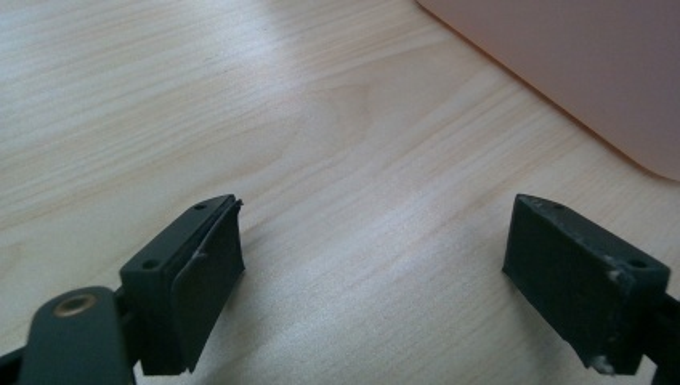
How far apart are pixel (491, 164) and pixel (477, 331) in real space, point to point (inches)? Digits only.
2.3

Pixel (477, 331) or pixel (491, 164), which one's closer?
pixel (477, 331)

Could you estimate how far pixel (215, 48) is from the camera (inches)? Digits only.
5.9

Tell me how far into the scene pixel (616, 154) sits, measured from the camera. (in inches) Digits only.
4.9

